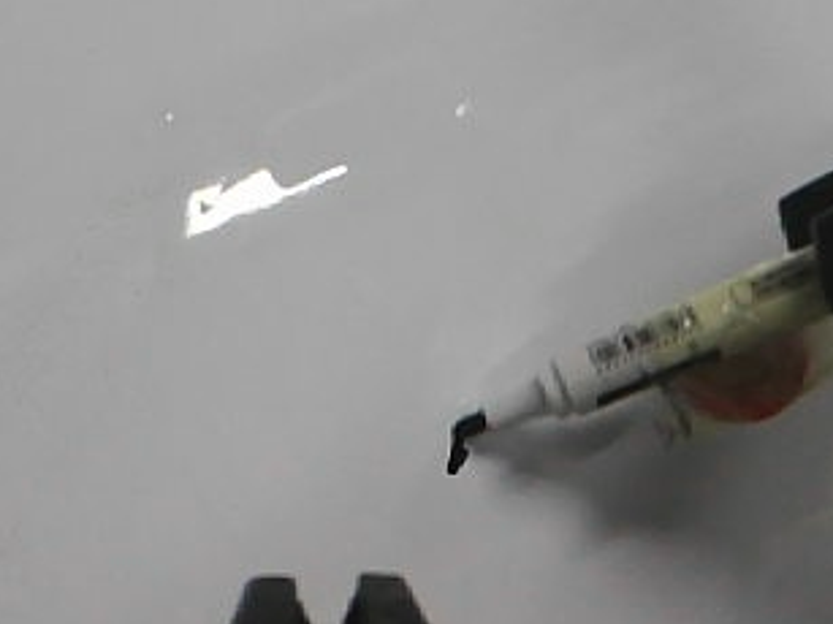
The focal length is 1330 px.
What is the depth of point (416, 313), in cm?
27.6
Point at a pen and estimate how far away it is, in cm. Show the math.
Position in the image: (774, 294)
Endpoints: (452, 433), (818, 280)
Apparent size = √((818 - 452)² + (433 - 280)²) = 397 px
True size ≈ 8.3 cm
Distance = focal length · true size / apparent size = 1330 · 8.3 / 397 = 27.8 cm
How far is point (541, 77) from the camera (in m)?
0.309
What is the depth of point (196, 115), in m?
0.253
